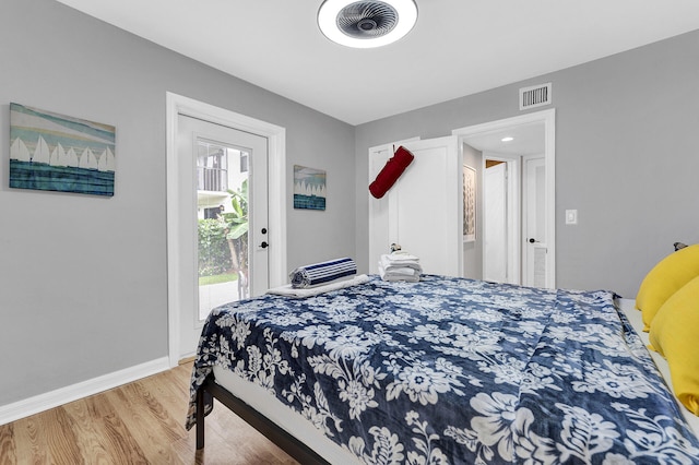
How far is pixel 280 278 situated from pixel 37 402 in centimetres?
187

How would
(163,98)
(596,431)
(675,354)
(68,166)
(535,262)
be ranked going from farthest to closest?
(535,262) → (163,98) → (68,166) → (675,354) → (596,431)

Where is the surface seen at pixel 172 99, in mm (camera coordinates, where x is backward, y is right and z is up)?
(-2463, -1366, 1022)

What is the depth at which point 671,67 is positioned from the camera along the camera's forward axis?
2348 millimetres

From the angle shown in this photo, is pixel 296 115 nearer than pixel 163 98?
No

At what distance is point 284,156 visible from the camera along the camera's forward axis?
3.33 meters

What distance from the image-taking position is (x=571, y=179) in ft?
9.04

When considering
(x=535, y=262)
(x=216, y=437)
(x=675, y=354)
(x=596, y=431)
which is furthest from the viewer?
(x=535, y=262)

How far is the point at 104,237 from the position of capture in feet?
6.99

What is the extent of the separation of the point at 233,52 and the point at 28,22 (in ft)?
3.82

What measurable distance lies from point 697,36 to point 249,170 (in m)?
3.62

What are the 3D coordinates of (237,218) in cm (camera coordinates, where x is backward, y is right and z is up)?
(-301, -105, 13)

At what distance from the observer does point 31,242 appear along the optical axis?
185 cm

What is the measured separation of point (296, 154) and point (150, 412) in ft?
8.46

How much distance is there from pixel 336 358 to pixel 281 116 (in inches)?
113

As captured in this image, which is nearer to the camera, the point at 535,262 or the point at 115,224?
the point at 115,224

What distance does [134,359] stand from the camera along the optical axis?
227cm

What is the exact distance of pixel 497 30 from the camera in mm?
2225

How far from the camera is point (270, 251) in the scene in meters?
3.29

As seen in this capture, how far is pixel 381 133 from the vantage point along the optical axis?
402 centimetres

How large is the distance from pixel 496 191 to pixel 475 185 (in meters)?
0.88

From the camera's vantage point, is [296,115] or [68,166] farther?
[296,115]

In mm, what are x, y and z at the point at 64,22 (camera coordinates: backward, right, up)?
(-1975, -1756, 1298)
